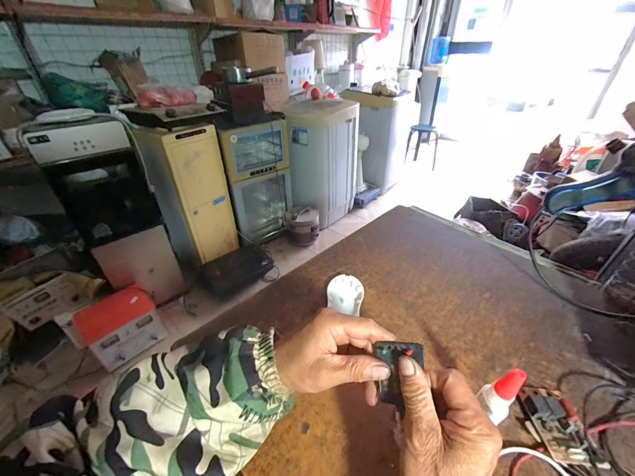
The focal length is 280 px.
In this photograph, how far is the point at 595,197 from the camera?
1.378ft

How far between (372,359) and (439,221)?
1.653 ft

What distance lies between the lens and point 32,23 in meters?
0.89

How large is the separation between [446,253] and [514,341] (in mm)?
200

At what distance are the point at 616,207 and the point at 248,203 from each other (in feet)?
6.96

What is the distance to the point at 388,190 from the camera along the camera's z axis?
2.71m

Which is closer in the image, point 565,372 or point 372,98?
point 565,372

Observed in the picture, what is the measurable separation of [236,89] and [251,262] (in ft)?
3.00

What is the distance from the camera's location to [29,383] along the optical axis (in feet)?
3.76

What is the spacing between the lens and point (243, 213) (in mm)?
1707

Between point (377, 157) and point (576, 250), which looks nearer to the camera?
point (576, 250)

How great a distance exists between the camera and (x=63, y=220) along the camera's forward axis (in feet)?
3.86

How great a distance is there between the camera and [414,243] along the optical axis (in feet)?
1.94

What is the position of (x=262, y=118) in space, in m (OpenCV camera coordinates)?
(-0.303, -0.667, 1.534)

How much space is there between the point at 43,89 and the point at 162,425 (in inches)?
55.83

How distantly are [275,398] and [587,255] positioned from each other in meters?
1.81

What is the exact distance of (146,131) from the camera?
109.6 centimetres

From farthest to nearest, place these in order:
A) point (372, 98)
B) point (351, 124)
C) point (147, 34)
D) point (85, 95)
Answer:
point (372, 98) → point (351, 124) → point (147, 34) → point (85, 95)

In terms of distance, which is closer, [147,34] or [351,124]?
[147,34]

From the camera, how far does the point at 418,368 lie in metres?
0.25

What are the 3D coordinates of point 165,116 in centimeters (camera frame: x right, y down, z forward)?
(-61.6, -49.3, 111.5)

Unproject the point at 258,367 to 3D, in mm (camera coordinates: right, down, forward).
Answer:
(-59, 130, 279)

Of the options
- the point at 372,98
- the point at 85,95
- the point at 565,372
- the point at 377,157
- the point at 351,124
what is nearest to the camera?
the point at 565,372
